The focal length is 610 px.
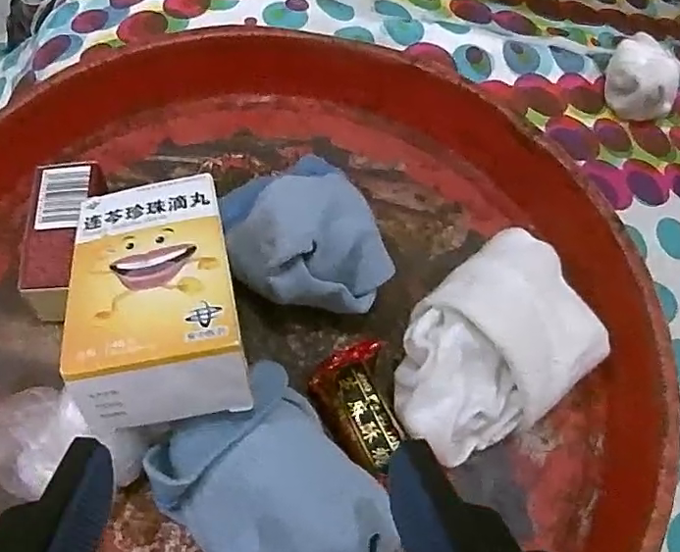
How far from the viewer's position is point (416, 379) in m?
0.210

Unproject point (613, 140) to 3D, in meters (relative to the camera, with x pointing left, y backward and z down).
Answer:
(-0.162, -0.321, -0.078)

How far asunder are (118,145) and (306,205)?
12.2 cm

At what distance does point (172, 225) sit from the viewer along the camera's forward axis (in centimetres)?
19.3

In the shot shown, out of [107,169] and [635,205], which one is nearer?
[107,169]

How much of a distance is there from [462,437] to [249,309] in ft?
0.326

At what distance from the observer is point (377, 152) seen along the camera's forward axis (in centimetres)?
29.3

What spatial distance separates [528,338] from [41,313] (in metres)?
0.188

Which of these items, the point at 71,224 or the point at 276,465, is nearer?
the point at 276,465

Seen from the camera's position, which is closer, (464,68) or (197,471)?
(197,471)

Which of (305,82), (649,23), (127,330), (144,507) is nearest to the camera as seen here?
(127,330)

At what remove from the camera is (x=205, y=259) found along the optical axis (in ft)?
0.592

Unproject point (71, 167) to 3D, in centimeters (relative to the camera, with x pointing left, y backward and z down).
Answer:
(11.3, -23.5, -4.7)

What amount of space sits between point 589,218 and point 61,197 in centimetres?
22.5

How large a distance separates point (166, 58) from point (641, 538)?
290 mm

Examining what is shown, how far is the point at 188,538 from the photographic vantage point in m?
0.196

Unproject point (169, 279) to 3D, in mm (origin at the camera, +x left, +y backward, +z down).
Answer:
(51, -174, 1)

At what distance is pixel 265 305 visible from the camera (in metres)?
0.246

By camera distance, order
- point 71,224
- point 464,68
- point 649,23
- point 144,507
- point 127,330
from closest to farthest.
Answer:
point 127,330
point 144,507
point 71,224
point 464,68
point 649,23

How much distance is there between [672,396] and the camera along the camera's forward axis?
0.203 m

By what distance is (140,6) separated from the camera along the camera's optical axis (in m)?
0.305

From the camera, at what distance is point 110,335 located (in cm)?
15.8

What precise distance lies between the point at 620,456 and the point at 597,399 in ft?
0.096
